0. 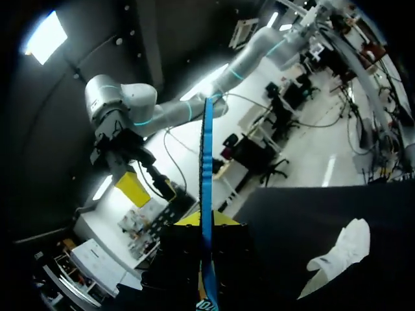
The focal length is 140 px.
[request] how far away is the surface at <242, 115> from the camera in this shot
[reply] 3.54 m
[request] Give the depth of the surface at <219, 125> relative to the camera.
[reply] 3.39 m
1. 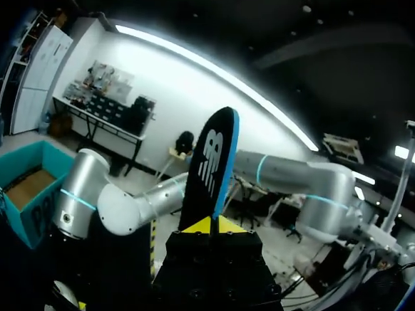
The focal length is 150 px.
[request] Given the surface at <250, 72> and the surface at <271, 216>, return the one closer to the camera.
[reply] the surface at <250, 72>
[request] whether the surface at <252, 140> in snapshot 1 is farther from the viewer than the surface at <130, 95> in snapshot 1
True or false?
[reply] true
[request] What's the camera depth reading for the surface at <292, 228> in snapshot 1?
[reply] 3.24 m
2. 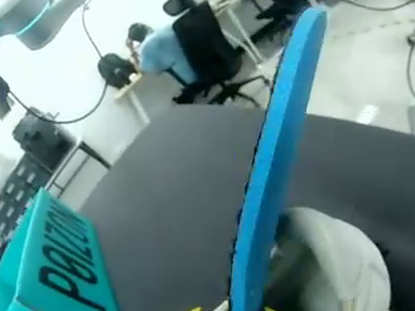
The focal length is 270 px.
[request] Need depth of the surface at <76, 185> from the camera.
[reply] 2.80 m
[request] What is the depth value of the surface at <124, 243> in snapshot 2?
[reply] 0.43 m
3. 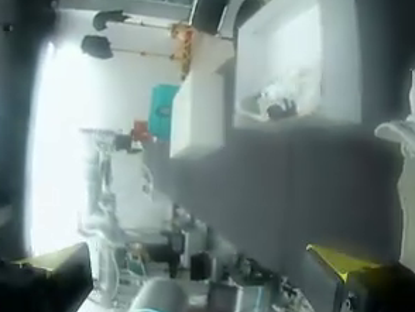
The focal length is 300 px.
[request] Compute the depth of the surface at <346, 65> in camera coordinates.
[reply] 0.47 m
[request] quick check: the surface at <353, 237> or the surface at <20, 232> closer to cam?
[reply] the surface at <353, 237>
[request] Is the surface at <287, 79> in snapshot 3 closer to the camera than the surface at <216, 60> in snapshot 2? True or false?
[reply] true
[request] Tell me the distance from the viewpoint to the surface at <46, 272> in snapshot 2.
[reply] 0.27 m
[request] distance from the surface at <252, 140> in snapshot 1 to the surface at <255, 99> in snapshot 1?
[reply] 0.96 m
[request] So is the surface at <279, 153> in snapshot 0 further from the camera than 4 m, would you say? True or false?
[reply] false
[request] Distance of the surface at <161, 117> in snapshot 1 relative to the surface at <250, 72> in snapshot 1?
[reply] 2.01 m
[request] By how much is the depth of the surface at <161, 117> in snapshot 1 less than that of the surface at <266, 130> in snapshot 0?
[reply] 0.78 m
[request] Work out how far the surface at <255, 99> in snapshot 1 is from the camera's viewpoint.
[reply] 3.00 m
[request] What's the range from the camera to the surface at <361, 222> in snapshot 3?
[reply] 0.46 m
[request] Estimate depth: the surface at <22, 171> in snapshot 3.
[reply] 3.98 m
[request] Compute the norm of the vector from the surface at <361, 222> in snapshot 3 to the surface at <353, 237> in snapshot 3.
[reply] 0.03 m
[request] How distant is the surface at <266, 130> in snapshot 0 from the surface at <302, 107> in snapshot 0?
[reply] 1.42 m
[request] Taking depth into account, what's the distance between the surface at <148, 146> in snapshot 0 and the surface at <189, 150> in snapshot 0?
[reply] 1.01 m
